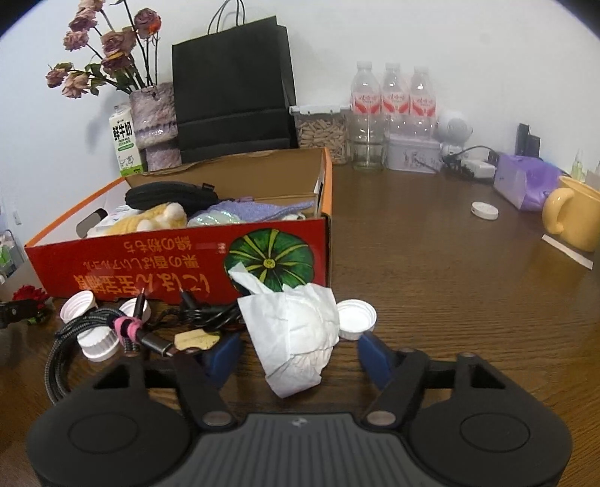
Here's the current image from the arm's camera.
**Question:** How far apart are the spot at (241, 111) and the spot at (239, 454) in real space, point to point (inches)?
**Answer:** Measured in 3D, the distance from the spot at (241, 111) to the spot at (239, 454) is 23.2 in.

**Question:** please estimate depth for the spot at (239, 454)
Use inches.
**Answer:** The range from the camera to the spot at (239, 454) is 1.7 in.

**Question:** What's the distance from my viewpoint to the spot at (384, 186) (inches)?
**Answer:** Relative to the camera, the spot at (384, 186) sits at a depth of 16.4 in.

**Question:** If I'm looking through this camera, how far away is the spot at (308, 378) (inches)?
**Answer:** The camera's distance to the spot at (308, 378) comes out to 5.7 in.

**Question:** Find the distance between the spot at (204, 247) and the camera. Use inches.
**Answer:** The distance between the lens and the spot at (204, 247) is 6.9 in.

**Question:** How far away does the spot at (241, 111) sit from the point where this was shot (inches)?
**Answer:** Relative to the camera, the spot at (241, 111) sits at a depth of 19.5 in.

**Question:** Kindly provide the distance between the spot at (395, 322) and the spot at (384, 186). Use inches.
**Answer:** As the crow flies, the spot at (395, 322) to the spot at (384, 186) is 11.6 in.

